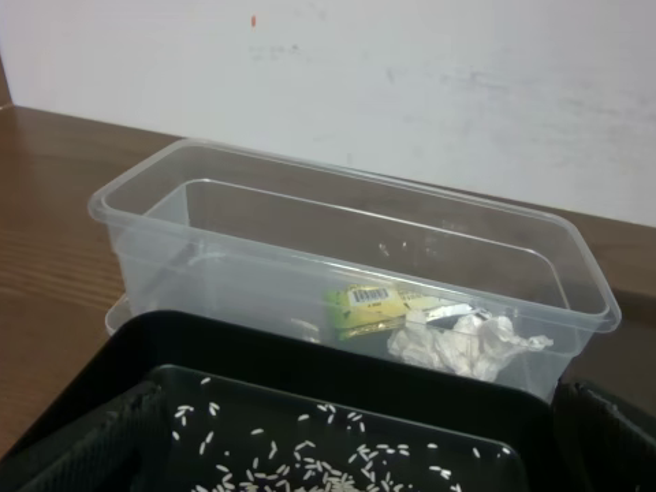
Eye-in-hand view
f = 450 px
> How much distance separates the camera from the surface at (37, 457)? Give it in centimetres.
6.5 cm
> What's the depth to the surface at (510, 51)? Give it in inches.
19.7 in
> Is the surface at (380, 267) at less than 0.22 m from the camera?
nope
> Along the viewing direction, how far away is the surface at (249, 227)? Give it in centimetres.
40.9 cm
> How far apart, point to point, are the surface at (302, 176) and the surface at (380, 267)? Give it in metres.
0.106 m
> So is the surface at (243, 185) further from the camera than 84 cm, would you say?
nope
